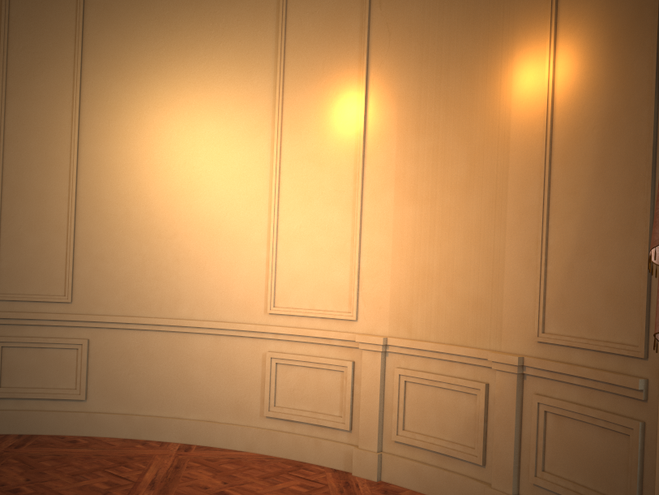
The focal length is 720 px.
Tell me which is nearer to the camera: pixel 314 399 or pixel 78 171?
pixel 314 399

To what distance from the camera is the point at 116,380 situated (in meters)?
5.27

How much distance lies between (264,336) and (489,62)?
2319 mm

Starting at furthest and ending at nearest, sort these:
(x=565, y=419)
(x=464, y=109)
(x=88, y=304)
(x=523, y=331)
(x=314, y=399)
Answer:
(x=88, y=304)
(x=314, y=399)
(x=464, y=109)
(x=523, y=331)
(x=565, y=419)

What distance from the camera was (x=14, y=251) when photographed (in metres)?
5.28

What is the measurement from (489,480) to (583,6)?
2.46m

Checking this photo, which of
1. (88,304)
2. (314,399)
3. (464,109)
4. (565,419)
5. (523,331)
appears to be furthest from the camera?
(88,304)

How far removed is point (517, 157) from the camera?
12.4ft

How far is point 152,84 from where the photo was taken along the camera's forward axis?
532 cm

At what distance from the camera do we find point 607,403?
10.4 ft

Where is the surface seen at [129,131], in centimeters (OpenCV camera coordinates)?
(-147, -85, 533)

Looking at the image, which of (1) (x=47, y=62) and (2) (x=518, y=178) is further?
(1) (x=47, y=62)

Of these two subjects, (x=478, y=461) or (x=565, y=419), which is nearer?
(x=565, y=419)

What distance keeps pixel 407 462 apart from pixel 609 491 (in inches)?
54.3

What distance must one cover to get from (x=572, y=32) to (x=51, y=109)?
3703 mm

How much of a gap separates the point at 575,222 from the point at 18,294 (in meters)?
3.94

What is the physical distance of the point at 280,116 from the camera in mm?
4990

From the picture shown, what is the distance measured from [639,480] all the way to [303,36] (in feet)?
11.3

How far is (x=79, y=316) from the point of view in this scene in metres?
5.26

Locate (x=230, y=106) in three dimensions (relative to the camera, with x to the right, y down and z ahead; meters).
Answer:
(-0.70, -1.00, 5.16)

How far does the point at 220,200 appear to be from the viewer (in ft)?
16.9

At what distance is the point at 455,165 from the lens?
4148mm

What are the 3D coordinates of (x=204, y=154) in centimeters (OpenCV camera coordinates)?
(-90, -67, 521)
